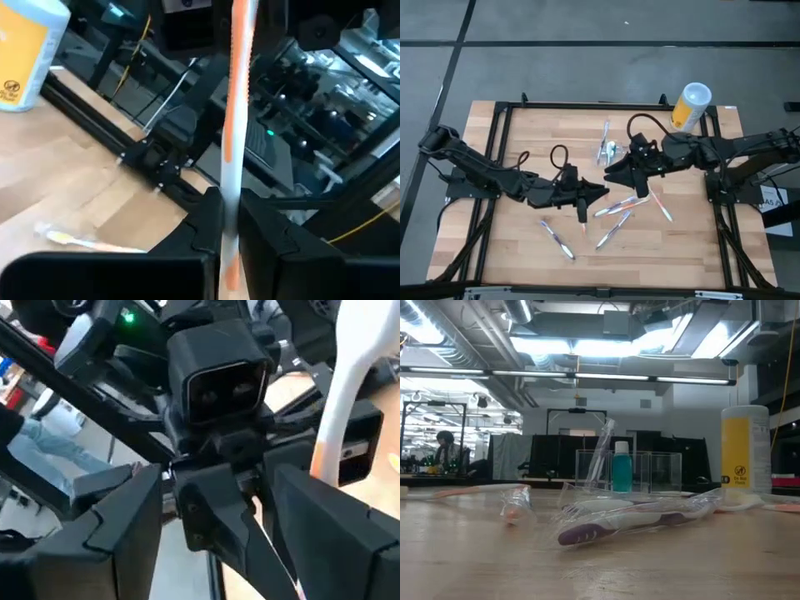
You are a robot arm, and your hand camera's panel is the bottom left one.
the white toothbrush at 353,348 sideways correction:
right 2.4 cm
